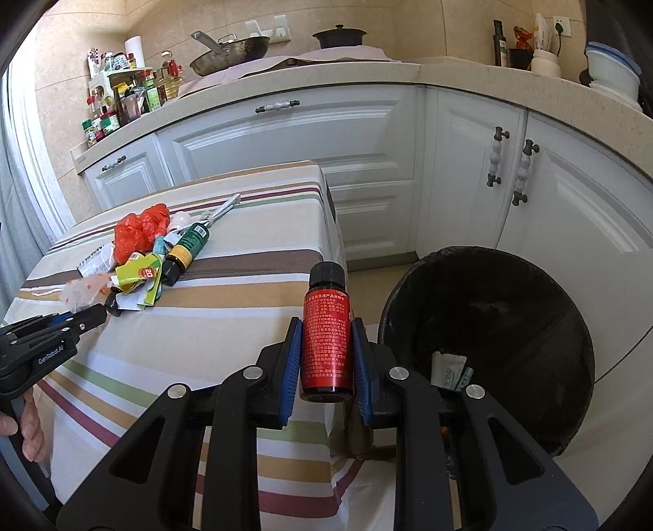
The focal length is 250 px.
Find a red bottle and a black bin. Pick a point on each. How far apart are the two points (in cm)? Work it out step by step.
Red bottle: at (327, 339), depth: about 10.5 cm
Black bin: at (510, 302), depth: about 28.6 cm
Offset across the image: about 26.2 cm
Depth offset = 28.6 - 10.5 = 18.1 cm
Straight-line distance = sqrt(offset across the image^2 + depth offset^2) = sqrt(26.2^2 + 18.1^2) = 31.8 cm
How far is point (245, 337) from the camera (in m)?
0.151
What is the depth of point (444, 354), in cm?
36.5
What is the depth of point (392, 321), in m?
0.239
